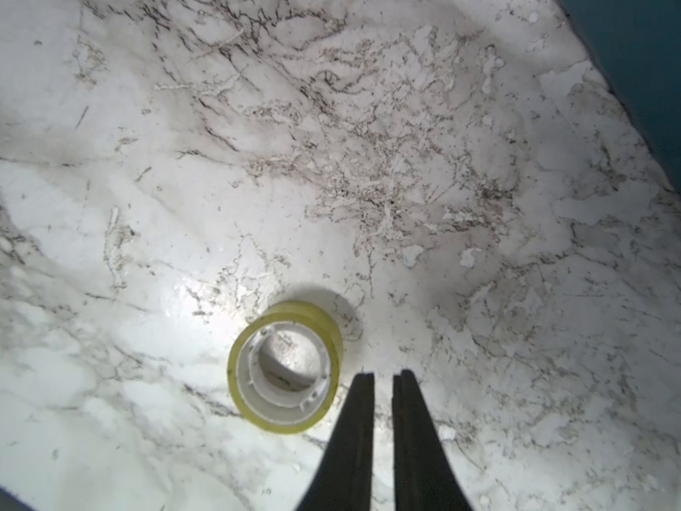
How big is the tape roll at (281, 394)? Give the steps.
Actual size ≈ 4.3 cm
Edges: (228, 359), (338, 373)
Apparent size = sqrt((338 - 228)^2 + (373 - 359)^2) = 111 px
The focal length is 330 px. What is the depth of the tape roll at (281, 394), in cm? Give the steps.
Depth = focal length * actual size / apparent size = 330 * 4.3 / 111 = 12.8 cm
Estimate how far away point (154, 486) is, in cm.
13.9
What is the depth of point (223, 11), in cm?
15.0
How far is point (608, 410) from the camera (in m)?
0.147
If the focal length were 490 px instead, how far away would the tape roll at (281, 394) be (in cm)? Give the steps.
Depth = focal length * actual size / apparent size = 490 * 4.3 / 111 = 19.0 cm
